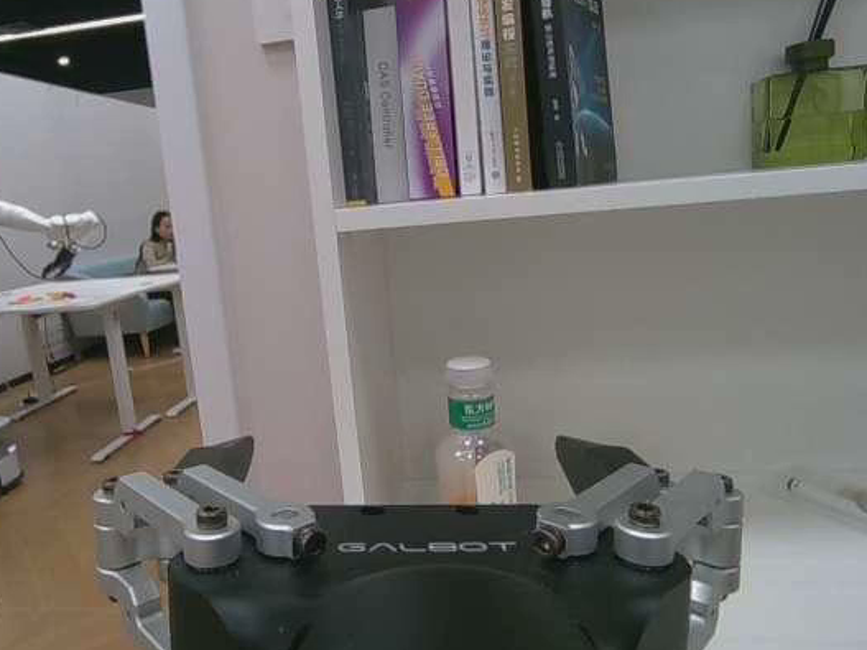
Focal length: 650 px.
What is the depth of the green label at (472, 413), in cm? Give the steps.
True size ≈ 3.8 cm
Edges: (450, 415), (494, 413)
Size in pixels = √((494 − 450)² + (415 − 413)²) = 44 px
Depth = focal length × true size / size in pixels = 650 × 3.8 / 44 = 56.1 cm
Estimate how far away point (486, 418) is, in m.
0.56
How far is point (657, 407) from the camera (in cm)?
73.6
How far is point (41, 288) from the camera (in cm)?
357.6
